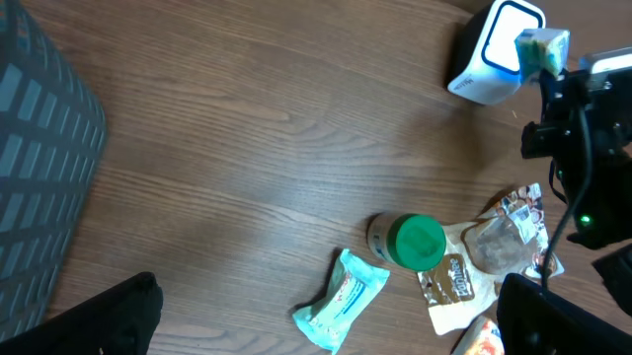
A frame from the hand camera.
Q: How far from the camera would you say the surface at (140, 149) is? Round it.
A: 0.38 meters
Q: What distance separates the surface at (163, 262) from the camera? Round it.
A: 0.38 meters
Q: Kindly provide the distance between the surface at (130, 191) and the surface at (240, 319). Round it.
A: 0.20 meters
Q: What's the distance between the surface at (163, 262) and the surface at (229, 33)? Round it.
A: 0.30 meters
Q: From the camera, how far is the surface at (374, 160)? Round it.
A: 0.46 meters
Q: Depth reading at the surface at (130, 191)? Round it.
A: 0.38 meters
